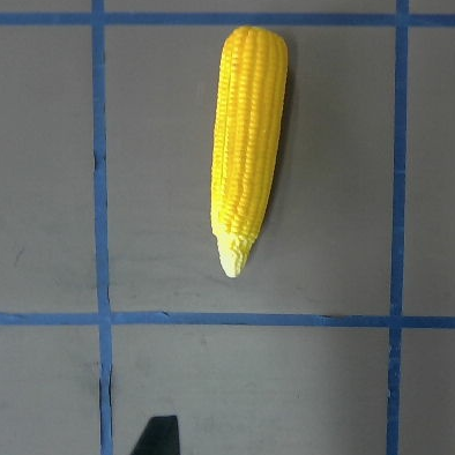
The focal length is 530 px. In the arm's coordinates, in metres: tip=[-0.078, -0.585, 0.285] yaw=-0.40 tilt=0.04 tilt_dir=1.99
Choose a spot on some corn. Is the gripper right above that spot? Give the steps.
Corn: at (253, 67)
Spot straight below the gripper: (321, 276)
Offset right in the image: about -0.048 m
Offset up in the image: about 0.159 m
Image right, in the arm's axes = (cos(yaw), sin(yaw)) = (cos(-0.40), sin(-0.40)) = (0.921, -0.389)
Image up, in the arm's axes = (-sin(yaw), cos(yaw)) = (0.389, 0.921)
Move = offset right * image right + offset up * image up = -0.048 * (0.921, -0.389) + 0.159 * (0.389, 0.921) = (0.018, 0.165) m
Target = tip + move = (-0.078, -0.585) + (0.018, 0.165) = (-0.060, -0.420) m
Length of the move = sqrt(0.018^2 + 0.165^2) = 0.166 m
Lined up (within 0.02 m)? 0.166 >= 0.02, so no
